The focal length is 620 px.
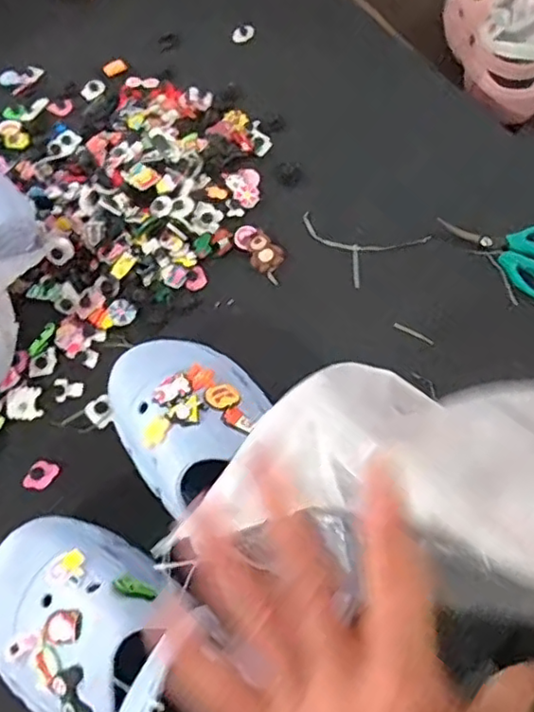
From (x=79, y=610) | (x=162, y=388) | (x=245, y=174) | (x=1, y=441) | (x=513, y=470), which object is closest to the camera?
(x=513, y=470)

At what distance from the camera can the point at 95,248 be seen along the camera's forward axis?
0.615m

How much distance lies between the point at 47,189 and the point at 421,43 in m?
0.763

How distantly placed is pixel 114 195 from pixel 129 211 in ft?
0.074

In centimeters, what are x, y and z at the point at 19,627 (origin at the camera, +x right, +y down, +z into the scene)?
(-16.2, 17.6, 43.2)

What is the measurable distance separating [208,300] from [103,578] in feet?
0.907

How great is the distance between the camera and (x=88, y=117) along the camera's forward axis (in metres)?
0.695

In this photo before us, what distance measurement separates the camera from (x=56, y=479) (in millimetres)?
549

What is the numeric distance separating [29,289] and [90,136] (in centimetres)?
19.3

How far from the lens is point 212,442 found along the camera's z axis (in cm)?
44.5

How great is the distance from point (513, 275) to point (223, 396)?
319 millimetres

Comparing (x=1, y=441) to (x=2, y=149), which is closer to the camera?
(x=1, y=441)

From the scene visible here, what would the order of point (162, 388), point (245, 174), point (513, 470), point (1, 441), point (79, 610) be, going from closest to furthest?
point (513, 470)
point (79, 610)
point (162, 388)
point (1, 441)
point (245, 174)

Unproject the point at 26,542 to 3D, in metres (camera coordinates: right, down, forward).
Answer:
(-0.168, 0.129, 0.455)

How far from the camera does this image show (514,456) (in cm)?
27.9

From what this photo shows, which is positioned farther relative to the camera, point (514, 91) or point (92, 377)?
point (514, 91)

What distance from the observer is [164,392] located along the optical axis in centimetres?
47.7

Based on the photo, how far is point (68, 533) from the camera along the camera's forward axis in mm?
465

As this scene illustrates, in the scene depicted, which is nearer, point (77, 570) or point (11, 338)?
point (77, 570)

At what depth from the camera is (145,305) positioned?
0.605 meters

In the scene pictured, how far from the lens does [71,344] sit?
592 millimetres

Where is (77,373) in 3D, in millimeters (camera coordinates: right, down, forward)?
(-175, 15, 585)
